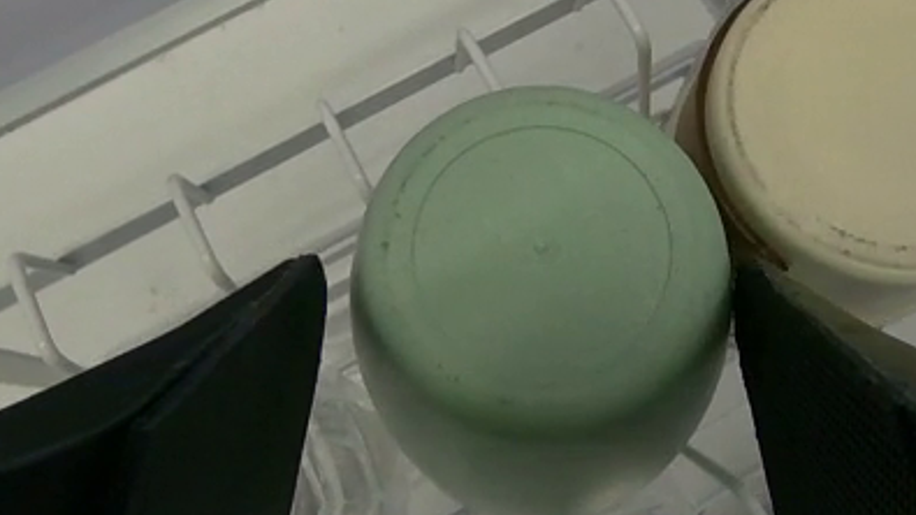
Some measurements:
1. With 12 o'clock as straight ahead, which is closer to the direction of the upside-down beige tumbler @ x=884, y=121 for a viewer in front of the camera looking back at it: 9 o'clock or 3 o'clock?
9 o'clock
2. If the photo were read like a map with north at the top, which of the pale green tumbler @ x=543, y=272 or the upside-down beige tumbler @ x=884, y=121 would be further north?
the upside-down beige tumbler
3. In the camera image, which side of the upside-down beige tumbler @ x=884, y=121, left or right, is the one farther from the gripper?
right
4. If each object's y is its pixel distance from the top edge of the image, which is nearer zero, the upside-down beige tumbler @ x=884, y=121 or the pale green tumbler @ x=543, y=272?
the upside-down beige tumbler
